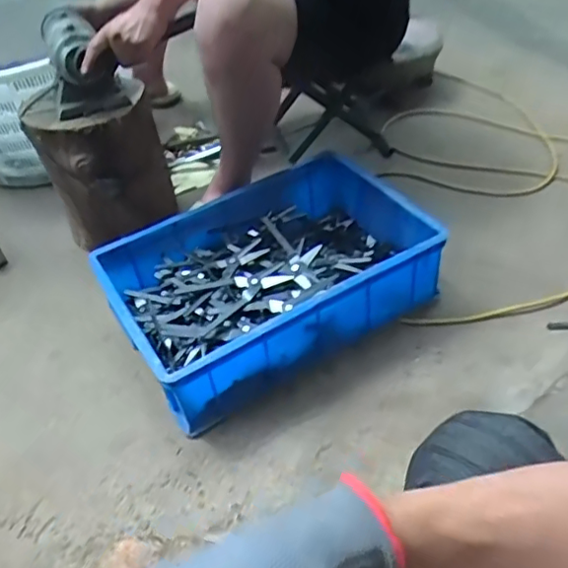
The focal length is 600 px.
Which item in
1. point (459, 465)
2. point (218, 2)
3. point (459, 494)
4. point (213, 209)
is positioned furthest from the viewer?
point (213, 209)

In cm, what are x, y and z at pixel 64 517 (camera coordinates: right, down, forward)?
(-31.2, 33.1, 85.9)

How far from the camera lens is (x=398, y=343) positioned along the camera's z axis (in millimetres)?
1002

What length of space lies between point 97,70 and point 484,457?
967 mm

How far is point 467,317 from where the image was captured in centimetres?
105.4

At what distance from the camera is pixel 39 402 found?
974 millimetres

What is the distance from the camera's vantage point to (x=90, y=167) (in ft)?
3.54

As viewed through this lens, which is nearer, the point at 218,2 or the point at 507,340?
the point at 218,2

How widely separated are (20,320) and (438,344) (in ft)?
2.56

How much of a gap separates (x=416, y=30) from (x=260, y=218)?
0.61 metres

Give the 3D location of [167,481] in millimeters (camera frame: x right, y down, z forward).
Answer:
(-171, 289, 883)

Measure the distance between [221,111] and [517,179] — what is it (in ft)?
2.01

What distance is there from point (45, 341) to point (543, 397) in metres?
0.83

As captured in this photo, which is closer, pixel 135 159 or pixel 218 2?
pixel 218 2

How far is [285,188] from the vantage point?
1.15 meters

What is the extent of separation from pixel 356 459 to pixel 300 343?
0.627 feet

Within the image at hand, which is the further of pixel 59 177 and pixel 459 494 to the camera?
pixel 59 177

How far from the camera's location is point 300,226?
1.15m

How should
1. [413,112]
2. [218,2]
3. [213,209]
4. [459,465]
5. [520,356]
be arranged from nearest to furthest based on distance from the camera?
[459,465], [218,2], [520,356], [213,209], [413,112]

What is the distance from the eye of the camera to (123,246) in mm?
1059

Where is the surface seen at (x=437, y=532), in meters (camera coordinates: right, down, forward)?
(0.069, 0.111, 0.270)

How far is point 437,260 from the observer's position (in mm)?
1037

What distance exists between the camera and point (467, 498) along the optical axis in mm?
288
